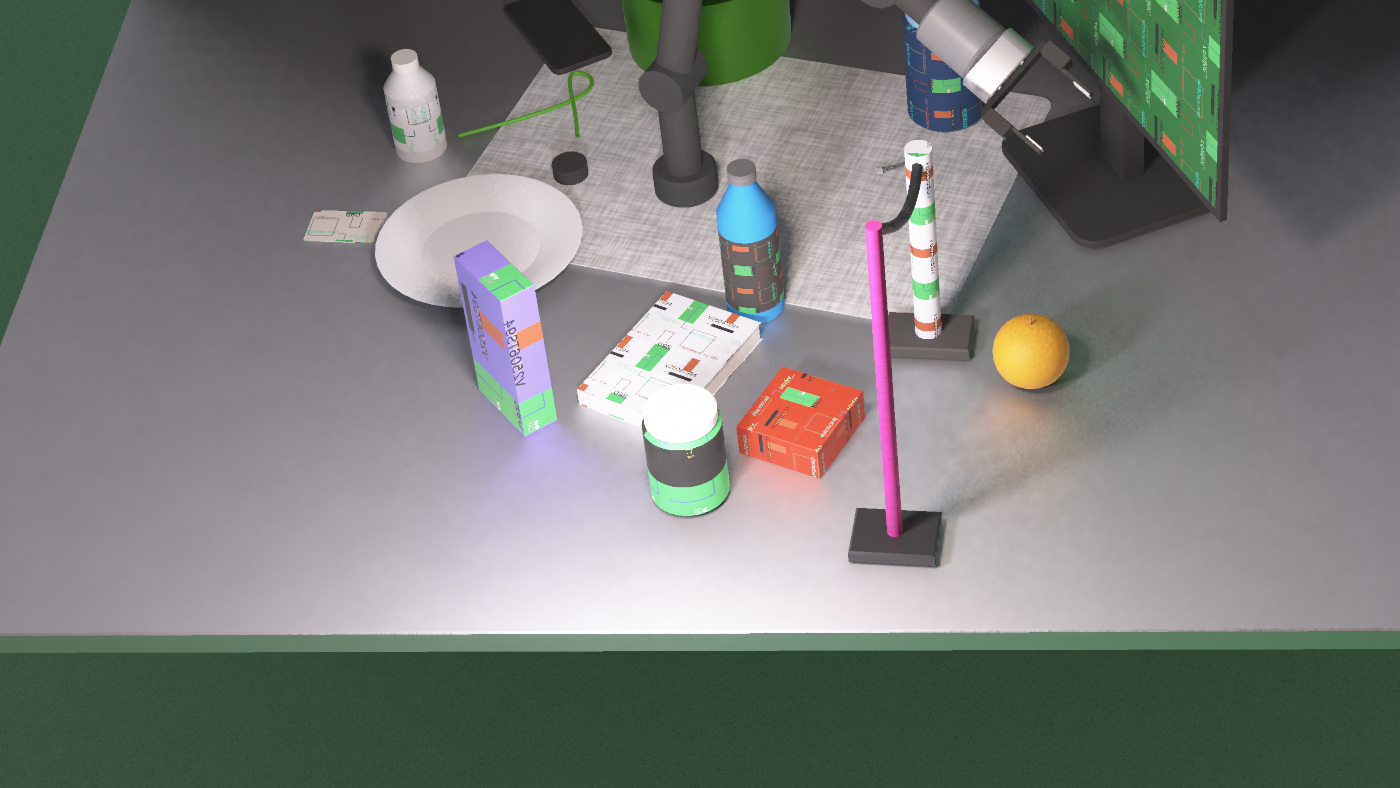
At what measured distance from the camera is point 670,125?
3286mm

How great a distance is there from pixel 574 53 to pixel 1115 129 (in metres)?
0.682

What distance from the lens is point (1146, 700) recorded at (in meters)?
3.767

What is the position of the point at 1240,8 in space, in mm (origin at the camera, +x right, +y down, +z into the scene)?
(634, -452, 3528)

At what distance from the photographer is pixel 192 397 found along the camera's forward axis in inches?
125.56

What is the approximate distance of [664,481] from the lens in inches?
116.34

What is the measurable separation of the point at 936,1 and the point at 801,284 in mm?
351

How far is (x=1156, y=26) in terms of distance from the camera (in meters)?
3.049

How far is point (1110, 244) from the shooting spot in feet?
10.591

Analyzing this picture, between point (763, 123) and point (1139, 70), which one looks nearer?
point (1139, 70)

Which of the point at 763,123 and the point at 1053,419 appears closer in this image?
the point at 1053,419

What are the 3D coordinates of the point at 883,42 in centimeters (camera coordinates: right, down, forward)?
(21.6, -41.4, 354.4)

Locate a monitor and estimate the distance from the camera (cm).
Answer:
(1141, 94), 314.2 cm

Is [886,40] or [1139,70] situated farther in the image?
[886,40]

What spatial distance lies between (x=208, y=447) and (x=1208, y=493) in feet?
3.367

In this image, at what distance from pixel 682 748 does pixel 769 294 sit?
828 millimetres

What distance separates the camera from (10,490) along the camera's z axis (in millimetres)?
3108

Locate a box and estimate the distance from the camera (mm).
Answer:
(506,337), 3002 mm

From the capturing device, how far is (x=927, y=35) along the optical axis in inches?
120.80
